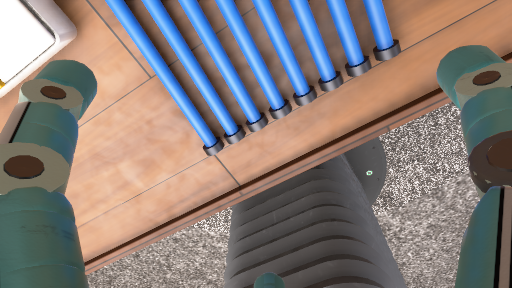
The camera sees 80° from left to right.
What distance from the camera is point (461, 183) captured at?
1324mm

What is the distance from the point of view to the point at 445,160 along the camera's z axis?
1.263 m

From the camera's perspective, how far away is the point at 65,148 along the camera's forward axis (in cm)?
8.1

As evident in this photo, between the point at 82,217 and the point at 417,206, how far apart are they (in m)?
1.380

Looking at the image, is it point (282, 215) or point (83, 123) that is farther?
point (282, 215)

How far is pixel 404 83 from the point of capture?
13.56 inches

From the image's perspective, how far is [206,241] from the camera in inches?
60.41

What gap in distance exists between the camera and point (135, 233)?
0.475 metres

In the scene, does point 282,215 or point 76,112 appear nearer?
point 76,112

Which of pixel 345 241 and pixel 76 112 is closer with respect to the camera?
pixel 76 112

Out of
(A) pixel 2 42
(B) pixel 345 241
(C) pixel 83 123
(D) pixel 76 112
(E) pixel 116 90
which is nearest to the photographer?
(D) pixel 76 112

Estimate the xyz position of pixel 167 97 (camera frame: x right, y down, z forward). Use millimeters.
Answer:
(-104, -54, 357)

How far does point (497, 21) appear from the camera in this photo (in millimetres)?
309

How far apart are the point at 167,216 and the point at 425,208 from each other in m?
1.325

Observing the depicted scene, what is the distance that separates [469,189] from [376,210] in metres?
0.401

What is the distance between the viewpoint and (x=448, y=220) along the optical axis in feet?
4.715

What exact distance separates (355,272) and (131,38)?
1.419 ft

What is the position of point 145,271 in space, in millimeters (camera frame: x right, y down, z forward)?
(-602, 695, 1664)

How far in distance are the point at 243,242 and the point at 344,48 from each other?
1.437ft

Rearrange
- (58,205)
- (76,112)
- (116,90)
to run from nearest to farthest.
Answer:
(58,205) → (76,112) → (116,90)

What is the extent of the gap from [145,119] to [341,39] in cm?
24.2

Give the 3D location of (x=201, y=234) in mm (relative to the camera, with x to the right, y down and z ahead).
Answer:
(-269, 447, 1509)

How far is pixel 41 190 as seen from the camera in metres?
0.065
